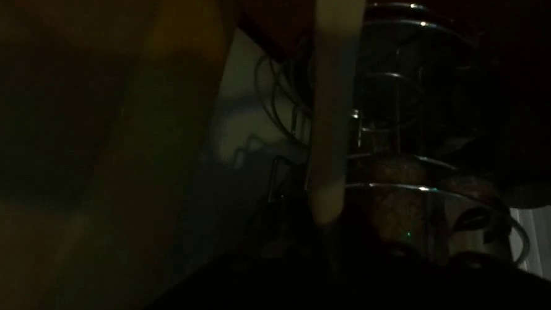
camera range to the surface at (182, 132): 0.188 metres
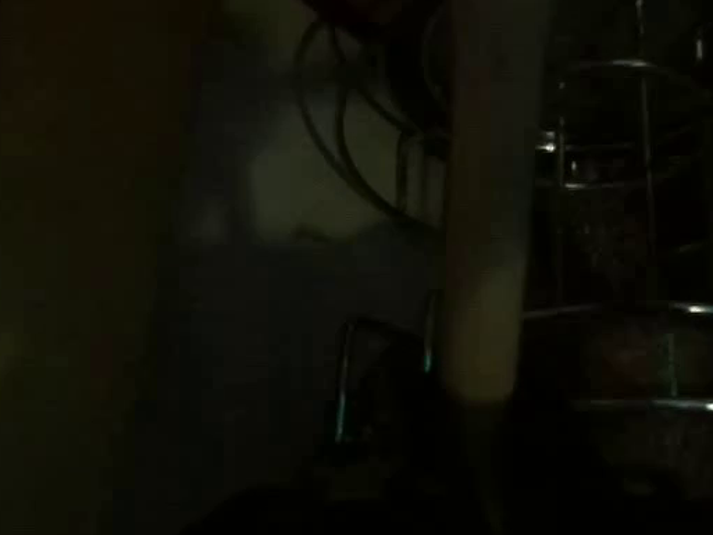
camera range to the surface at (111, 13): 0.184 metres
